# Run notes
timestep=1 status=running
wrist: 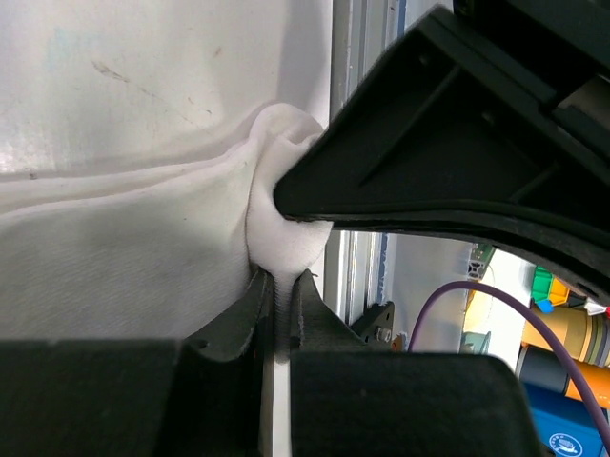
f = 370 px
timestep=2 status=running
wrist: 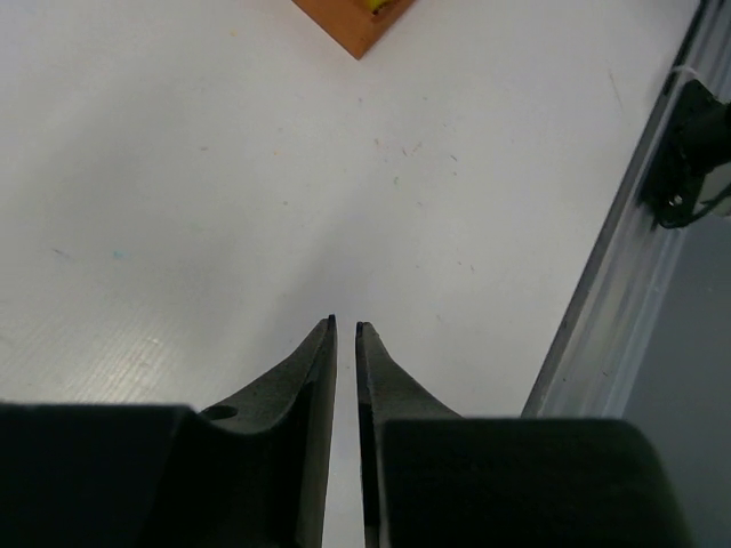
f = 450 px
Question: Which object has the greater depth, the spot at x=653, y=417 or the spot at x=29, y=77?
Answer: spot at x=653, y=417

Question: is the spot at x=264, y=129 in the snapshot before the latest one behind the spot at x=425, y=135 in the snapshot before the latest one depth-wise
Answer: Yes

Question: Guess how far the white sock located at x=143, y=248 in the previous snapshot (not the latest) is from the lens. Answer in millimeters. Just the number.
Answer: 114

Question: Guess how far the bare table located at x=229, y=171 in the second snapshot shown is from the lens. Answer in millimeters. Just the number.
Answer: 354

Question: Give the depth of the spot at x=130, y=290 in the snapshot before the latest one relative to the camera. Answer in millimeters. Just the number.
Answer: 112

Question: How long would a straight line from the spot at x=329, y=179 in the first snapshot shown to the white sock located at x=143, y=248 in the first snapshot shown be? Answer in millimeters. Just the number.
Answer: 68

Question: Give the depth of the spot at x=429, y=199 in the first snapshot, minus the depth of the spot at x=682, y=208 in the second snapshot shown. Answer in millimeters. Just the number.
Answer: -390

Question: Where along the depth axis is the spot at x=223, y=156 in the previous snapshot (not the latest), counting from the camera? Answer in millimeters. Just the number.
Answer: 134

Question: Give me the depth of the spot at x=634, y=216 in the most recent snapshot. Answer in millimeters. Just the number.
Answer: 494

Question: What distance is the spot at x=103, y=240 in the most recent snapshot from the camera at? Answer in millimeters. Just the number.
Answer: 316

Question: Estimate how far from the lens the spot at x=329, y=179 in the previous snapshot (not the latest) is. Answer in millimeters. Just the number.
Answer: 138

